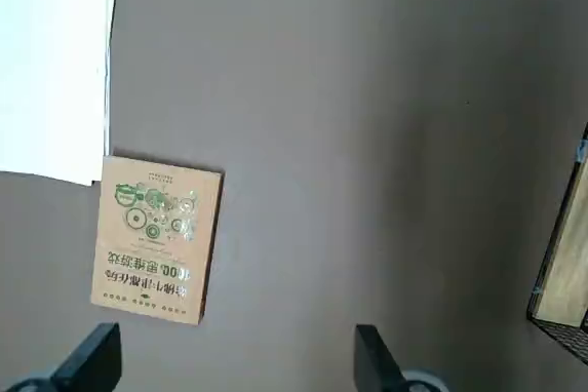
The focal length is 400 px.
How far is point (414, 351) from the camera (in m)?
0.59
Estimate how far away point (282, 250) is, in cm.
58.2
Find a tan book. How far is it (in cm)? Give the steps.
Position in the image: (157, 240)
Endpoints: (142, 314), (165, 162)
Apparent size = sqrt((165 - 142)^2 + (314 - 162)^2) = 154 px
Physical size ≈ 23.5 cm
Depth = focal length * physical size / apparent size = 400 * 23.5 / 154 = 61.0 cm
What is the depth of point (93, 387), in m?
0.12
